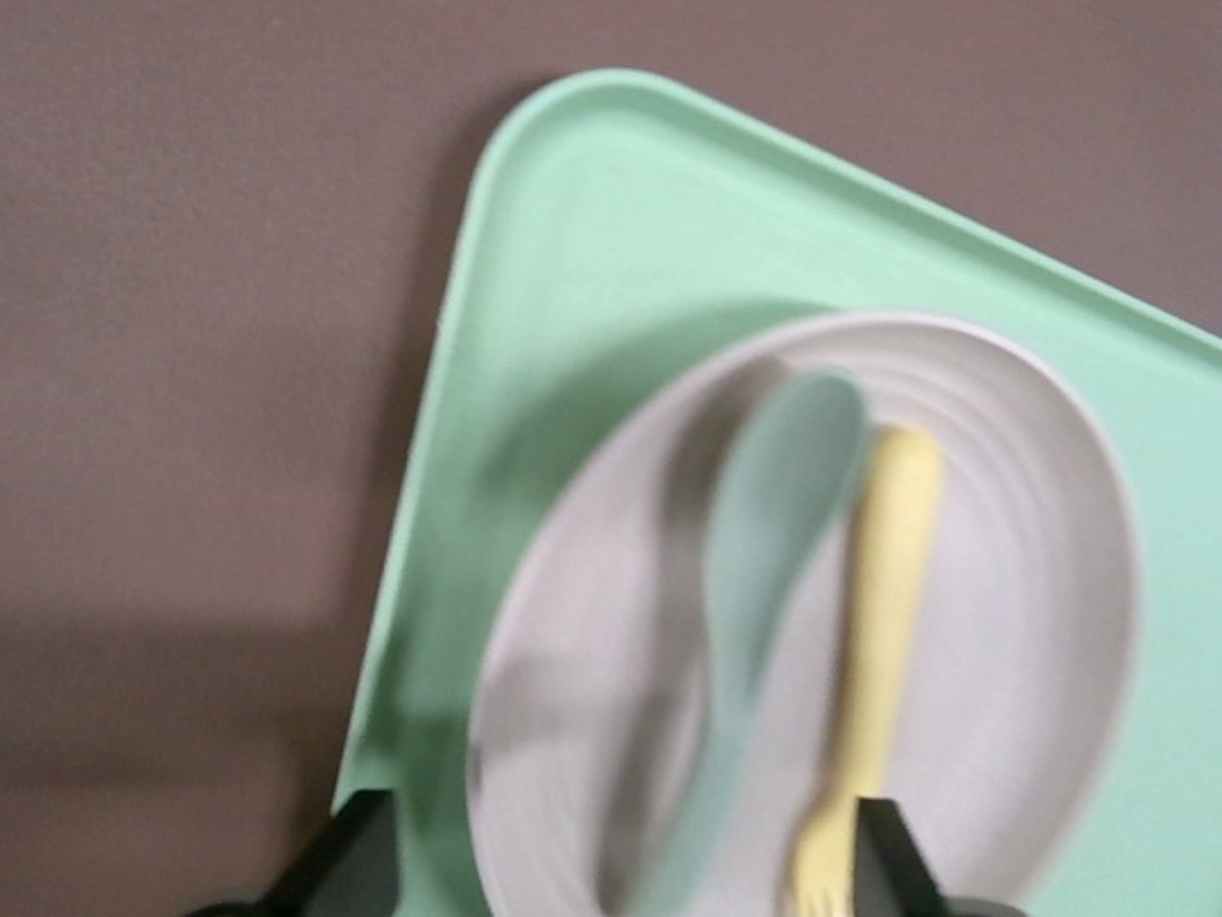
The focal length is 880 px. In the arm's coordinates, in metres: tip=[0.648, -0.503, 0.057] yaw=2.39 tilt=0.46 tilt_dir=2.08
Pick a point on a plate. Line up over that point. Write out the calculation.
Plate: at (590, 685)
Spot straight below the gripper: (561, 765)
Error right in the picture ~ 0.008 m
Error up in the picture ~ 0.018 m
Picture right, in the arm's axes = (cos(yaw), sin(yaw)) = (cos(2.39), sin(2.39)) = (-0.731, 0.683)
Picture up, in the arm's axes = (-sin(yaw), cos(yaw)) = (-0.683, -0.731)
Move = error right * picture right + error up * picture up = 0.008 * (-0.731, 0.683) + 0.018 * (-0.683, -0.731) = (-0.018, -0.008) m
Goal = tip + move = (0.648, -0.503) + (-0.018, -0.008) = (0.630, -0.511) m
Distance to move = sqrt((-0.018)**2 + (-0.008)**2) = 0.01970 m
Already lined up (within 0.02 m)? 0.01970 < 0.02, so yes
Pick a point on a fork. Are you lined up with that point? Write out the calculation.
Fork: at (902, 486)
Spot straight below the gripper: (561, 765)
Error right in the picture ~ 0.092 m
Error up in the picture ~ 0.056 m
Picture right, in the arm's axes = (cos(yaw), sin(yaw)) = (cos(2.39), sin(2.39)) = (-0.731, 0.683)
Picture up, in the arm's axes = (-sin(yaw), cos(yaw)) = (-0.683, -0.731)
Move = error right * picture right + error up * picture up = 0.092 * (-0.731, 0.683) + 0.056 * (-0.683, -0.731) = (-0.105, 0.022) m
Goal = tip + move = (0.648, -0.503) + (-0.105, 0.022) = (0.543, -0.481) m
Distance to move = sqrt((-0.105)**2 + 0.022**2) = 0.107 m
Lined up (within 0.02 m)? 0.107 >= 0.02, so no
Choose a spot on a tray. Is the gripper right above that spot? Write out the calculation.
Tray: at (644, 226)
Spot straight below the gripper: (561, 765)
Error right in the picture ~ 0.027 m
Error up in the picture ~ 0.118 m
Picture right, in the arm's axes = (cos(yaw), sin(yaw)) = (cos(2.39), sin(2.39)) = (-0.731, 0.683)
Picture up, in the arm's axes = (-sin(yaw), cos(yaw)) = (-0.683, -0.731)
Move = error right * picture right + error up * picture up = 0.027 * (-0.731, 0.683) + 0.118 * (-0.683, -0.731) = (-0.100, -0.068) m
Goal = tip + move = (0.648, -0.503) + (-0.100, -0.068) = (0.548, -0.571) m
Distance to move = sqrt((-0.100)**2 + (-0.068)**2) = 0.121 m
Lined up (within 0.02 m)? 0.121 >= 0.02, so no
